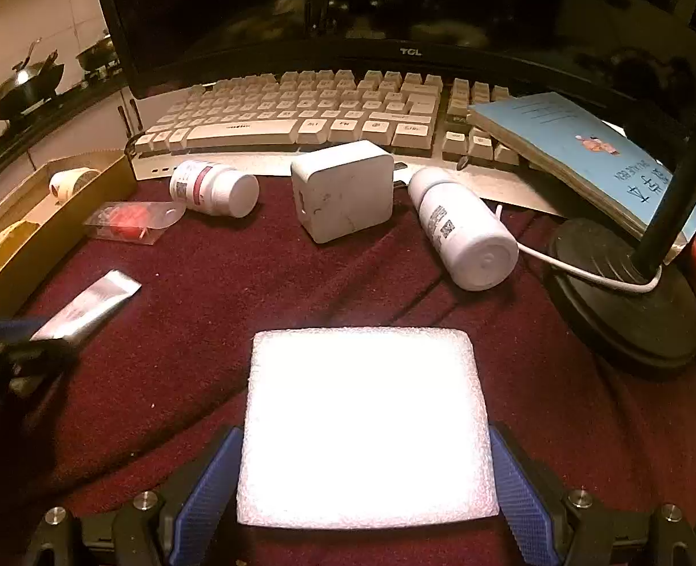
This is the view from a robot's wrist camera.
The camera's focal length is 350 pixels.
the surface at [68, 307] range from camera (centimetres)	17.1
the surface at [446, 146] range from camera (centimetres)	22.5
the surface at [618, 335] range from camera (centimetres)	12.1
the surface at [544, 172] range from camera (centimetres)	21.4
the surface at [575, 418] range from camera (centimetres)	11.0
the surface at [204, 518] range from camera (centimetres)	7.0
